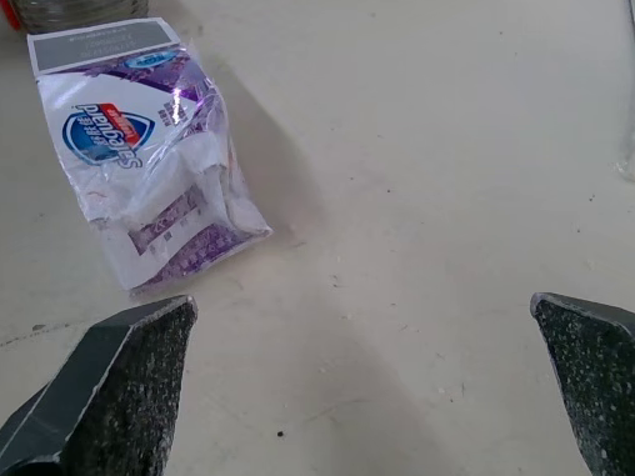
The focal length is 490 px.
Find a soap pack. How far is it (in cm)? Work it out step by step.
Pixel: (144, 159)
Opposite edges: (63, 171), (227, 112)
Size in the image = sqrt((227 - 63)^2 + (171 - 112)^2) = 174 px
True size ≈ 5.6 cm
Distance = focal length * true size / size in the image = 490 * 5.6 / 174 = 15.8 cm
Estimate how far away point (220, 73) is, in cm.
25.8
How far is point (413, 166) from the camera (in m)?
0.206
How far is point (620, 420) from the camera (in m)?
0.074
